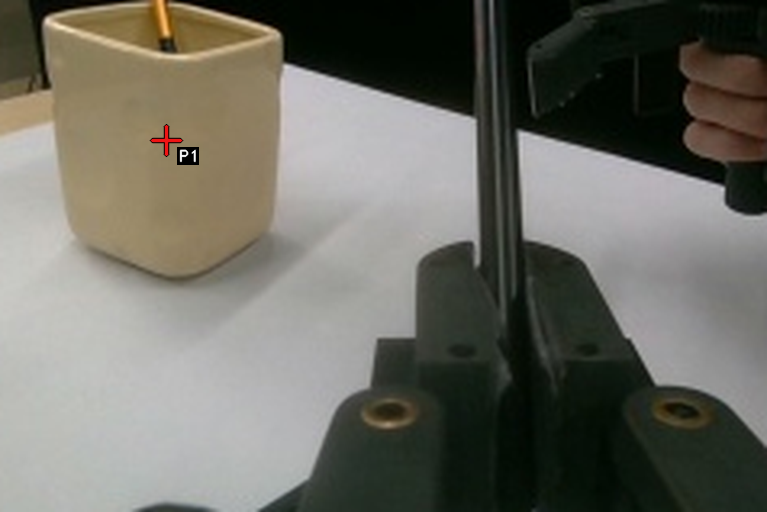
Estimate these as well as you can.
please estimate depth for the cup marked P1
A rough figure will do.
30 cm.

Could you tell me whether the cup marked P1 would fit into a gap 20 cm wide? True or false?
True.

